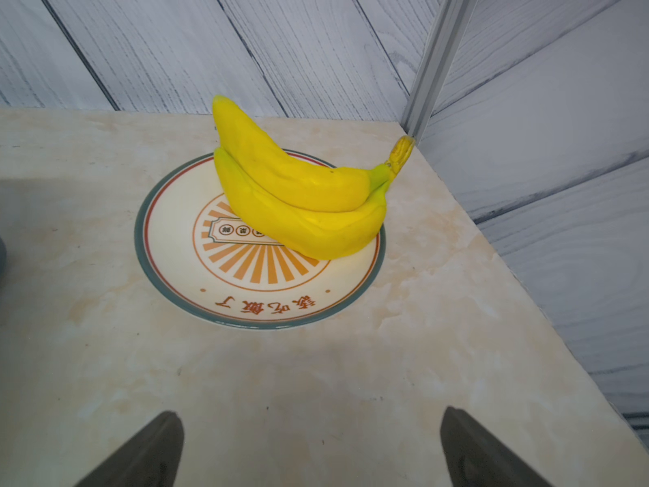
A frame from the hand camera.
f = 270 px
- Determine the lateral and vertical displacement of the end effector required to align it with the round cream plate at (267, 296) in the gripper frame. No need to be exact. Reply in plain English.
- Move the gripper 35 millimeters left and 22 millimeters down.
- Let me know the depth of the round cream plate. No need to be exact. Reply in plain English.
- It's roughly 195 millimeters from the lens.
